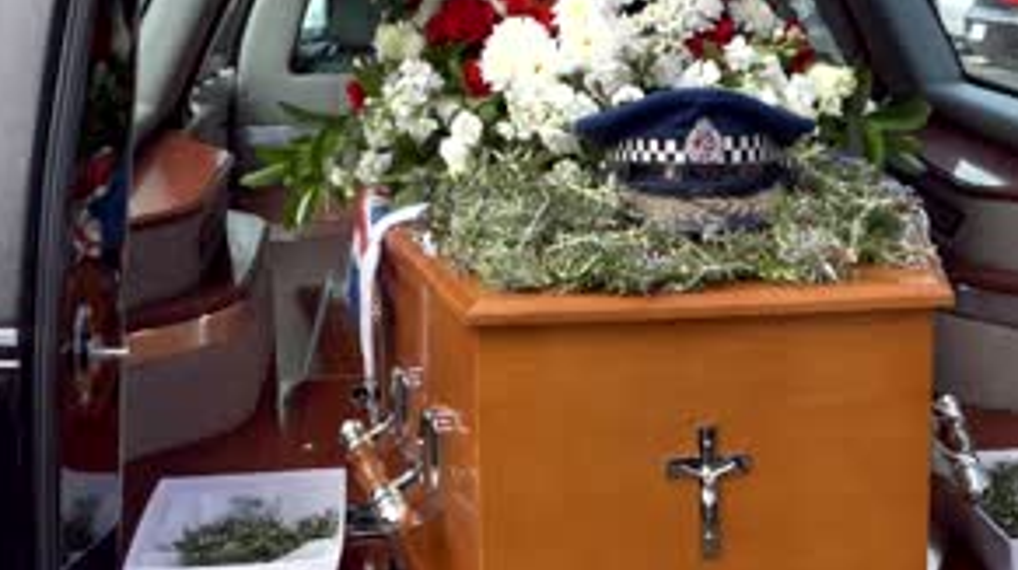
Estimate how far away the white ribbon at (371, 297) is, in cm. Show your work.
Endpoints: (421, 203), (368, 400)
True span ~ 29.1 cm
Span in the image = sqrt((421 - 368)**2 + (400 - 203)**2) = 204 px
Focal length ~ 1790 px
Distance = focal length * true span / span in the image = 1790 * 29.1 / 204 = 255.3 cm
